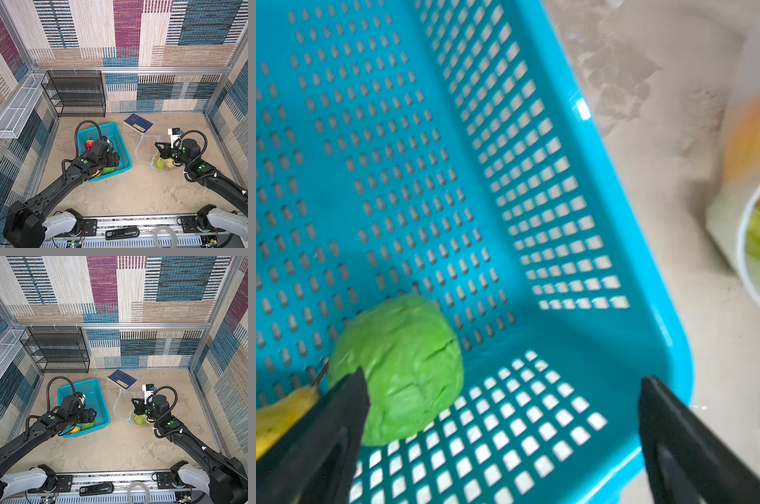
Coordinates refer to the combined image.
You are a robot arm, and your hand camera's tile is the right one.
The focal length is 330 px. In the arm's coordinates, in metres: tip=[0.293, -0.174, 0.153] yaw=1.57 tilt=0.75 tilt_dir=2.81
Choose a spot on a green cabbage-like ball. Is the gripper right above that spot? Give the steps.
Green cabbage-like ball: pixel (406, 366)
Going straight down, the gripper lands at: (451, 349)
Offset right in the image ~ -0.023 m
Offset up in the image ~ -0.005 m
Image right, in the arm's axes = (cos(yaw), sin(yaw)) = (cos(1.57), sin(1.57)) = (0.001, 1.000)
Image up, in the arm's axes = (-sin(yaw), cos(yaw)) = (-1.000, 0.001)
Move = offset right * image right + offset up * image up = -0.023 * (0.001, 1.000) + (-0.005) * (-1.000, 0.001) = (0.005, -0.023) m
Goal = tip + move = (0.293, -0.174) + (0.005, -0.023) = (0.298, -0.197) m
Distance to move = sqrt(0.005**2 + (-0.023)**2) = 0.024 m
Lined up (within 0.02 m)? 0.024 >= 0.02, so no
